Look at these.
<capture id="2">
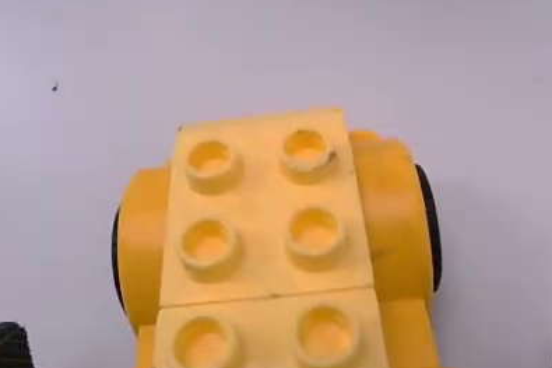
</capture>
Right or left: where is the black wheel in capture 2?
right
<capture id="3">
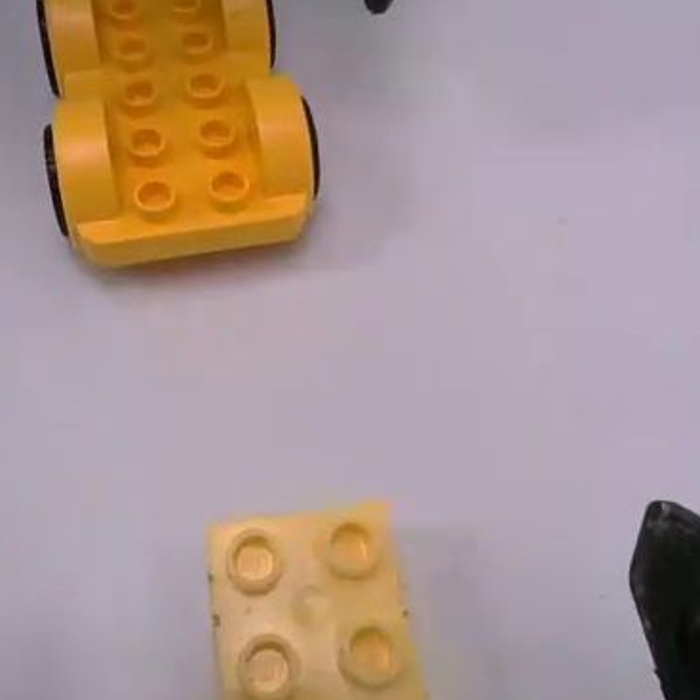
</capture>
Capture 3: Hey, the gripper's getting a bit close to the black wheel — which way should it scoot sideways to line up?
left
